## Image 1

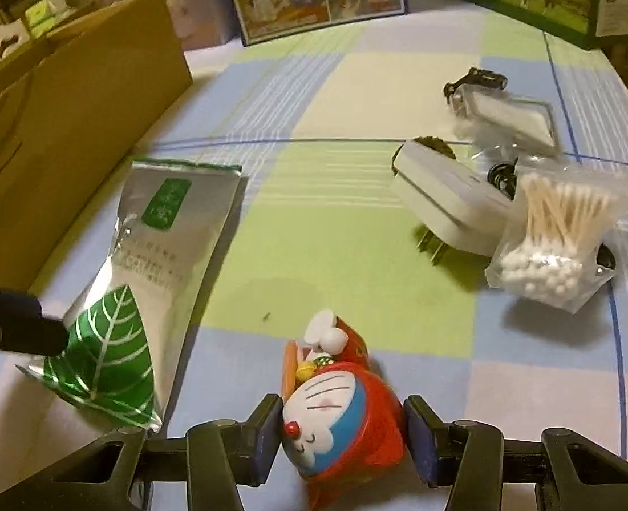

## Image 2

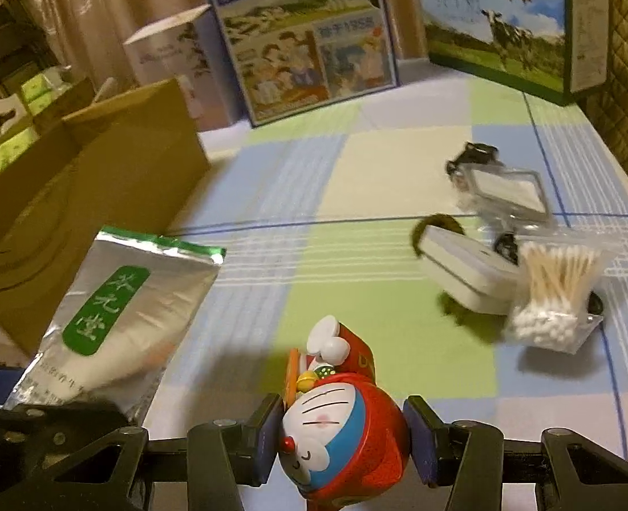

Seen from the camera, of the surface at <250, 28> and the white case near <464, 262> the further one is the surface at <250, 28>.
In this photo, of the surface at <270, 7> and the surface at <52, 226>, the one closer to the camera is the surface at <52, 226>.
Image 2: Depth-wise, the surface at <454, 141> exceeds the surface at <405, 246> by 102 mm.
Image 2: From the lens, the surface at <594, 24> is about 392 mm away.
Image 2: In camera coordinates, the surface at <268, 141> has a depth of 533 mm.
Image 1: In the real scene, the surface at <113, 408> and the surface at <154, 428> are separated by 22 mm, point to point.
